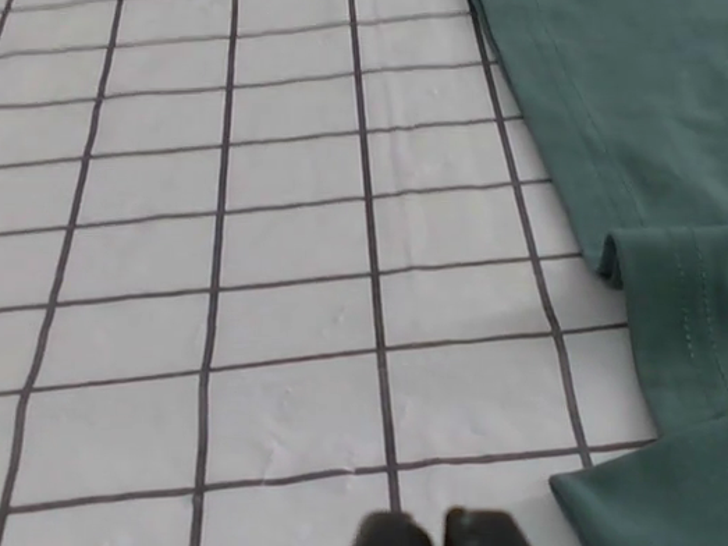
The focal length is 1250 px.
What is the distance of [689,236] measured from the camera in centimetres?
34.0

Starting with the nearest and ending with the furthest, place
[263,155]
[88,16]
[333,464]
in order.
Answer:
1. [333,464]
2. [263,155]
3. [88,16]

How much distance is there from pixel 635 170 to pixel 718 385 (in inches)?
3.95

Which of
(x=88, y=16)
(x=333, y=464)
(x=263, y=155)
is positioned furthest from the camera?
(x=88, y=16)

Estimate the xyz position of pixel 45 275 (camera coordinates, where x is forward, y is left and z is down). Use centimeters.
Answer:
(38.7, 9.7, 0.1)

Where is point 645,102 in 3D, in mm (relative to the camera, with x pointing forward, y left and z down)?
(431, -97, -59)

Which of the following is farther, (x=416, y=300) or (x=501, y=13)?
(x=501, y=13)

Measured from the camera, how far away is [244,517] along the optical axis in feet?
0.996

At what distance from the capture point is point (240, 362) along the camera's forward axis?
1.139 ft

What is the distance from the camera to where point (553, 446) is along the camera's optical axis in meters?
0.312

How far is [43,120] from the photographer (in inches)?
18.13

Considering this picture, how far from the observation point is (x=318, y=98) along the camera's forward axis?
1.504ft

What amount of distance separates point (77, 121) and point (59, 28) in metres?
0.077

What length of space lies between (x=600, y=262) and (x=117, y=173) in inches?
6.71

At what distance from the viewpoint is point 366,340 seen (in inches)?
13.76

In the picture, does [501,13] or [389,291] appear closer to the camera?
[389,291]

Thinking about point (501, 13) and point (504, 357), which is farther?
point (501, 13)

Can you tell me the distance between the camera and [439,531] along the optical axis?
27.2 cm

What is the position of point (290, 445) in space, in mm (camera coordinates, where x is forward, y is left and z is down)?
(321, 19, 44)

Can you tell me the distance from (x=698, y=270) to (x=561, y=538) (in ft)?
0.295

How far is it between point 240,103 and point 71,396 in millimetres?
154

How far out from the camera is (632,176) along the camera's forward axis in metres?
0.397

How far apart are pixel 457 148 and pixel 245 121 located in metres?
0.079
